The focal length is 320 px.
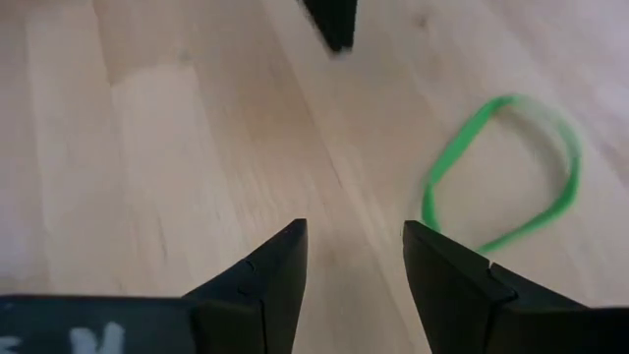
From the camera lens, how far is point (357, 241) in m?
0.126

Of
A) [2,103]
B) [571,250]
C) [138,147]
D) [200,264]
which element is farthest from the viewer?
[2,103]

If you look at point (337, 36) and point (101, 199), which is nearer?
point (337, 36)

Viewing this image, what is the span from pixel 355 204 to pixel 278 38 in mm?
95

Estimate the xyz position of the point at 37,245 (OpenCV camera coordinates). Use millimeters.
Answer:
(-136, 31, 153)

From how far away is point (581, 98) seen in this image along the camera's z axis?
12.6 centimetres

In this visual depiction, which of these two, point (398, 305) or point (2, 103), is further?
point (2, 103)

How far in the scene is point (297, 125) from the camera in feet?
0.479

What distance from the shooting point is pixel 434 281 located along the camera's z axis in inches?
3.19

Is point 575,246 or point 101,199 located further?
point 101,199

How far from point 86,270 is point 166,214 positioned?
0.147 ft

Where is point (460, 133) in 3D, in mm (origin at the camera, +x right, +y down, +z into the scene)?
(59, -19, 130)

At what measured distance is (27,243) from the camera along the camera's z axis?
15.5cm

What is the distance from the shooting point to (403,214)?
126 mm

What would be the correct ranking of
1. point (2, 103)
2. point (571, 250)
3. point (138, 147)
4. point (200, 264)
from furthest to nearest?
1. point (2, 103)
2. point (138, 147)
3. point (200, 264)
4. point (571, 250)

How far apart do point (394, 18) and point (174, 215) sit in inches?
5.50

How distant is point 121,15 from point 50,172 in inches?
3.96

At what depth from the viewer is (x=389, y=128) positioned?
0.137 meters

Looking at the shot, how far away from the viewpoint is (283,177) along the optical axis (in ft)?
0.459

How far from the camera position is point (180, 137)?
156 mm

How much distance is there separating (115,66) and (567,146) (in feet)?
0.735

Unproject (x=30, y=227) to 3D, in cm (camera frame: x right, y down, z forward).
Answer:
(-14.3, 2.3, 15.7)
